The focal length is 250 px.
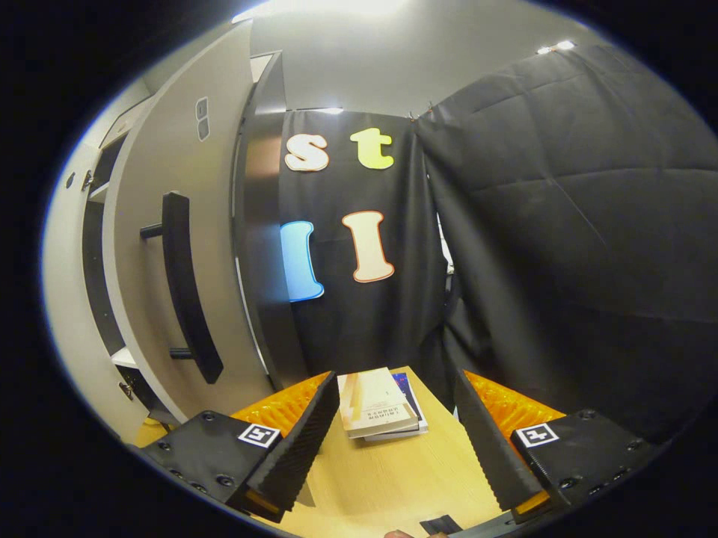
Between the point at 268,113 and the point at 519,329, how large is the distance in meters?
0.901

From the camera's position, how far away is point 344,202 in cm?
90.7

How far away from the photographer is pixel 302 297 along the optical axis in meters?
0.785

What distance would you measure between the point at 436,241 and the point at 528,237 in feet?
1.481

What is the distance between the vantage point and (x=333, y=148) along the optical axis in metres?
0.893

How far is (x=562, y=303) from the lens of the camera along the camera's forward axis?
1.367ft

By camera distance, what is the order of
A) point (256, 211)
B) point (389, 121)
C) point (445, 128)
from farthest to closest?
point (389, 121), point (445, 128), point (256, 211)

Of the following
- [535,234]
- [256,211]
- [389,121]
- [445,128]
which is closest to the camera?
[256,211]

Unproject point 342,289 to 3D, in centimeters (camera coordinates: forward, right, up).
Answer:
(89.0, -6.5, -8.8)

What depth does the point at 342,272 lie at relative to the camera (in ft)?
2.925

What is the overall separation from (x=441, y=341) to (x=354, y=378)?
496 mm

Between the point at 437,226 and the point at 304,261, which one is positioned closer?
the point at 304,261

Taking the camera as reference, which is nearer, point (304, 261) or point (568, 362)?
point (568, 362)

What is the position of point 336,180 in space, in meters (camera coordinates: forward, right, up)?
(0.904, -0.101, 0.407)

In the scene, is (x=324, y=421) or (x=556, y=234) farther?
(x=556, y=234)

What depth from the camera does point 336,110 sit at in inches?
35.80

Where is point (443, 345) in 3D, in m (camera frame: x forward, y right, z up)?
(0.945, 0.365, -0.387)

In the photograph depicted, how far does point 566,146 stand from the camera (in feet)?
1.042

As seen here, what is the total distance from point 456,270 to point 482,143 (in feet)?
1.813

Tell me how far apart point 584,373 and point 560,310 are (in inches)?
8.39

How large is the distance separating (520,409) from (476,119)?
35.05 inches

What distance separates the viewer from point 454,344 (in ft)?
2.936

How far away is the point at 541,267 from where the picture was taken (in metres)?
0.471
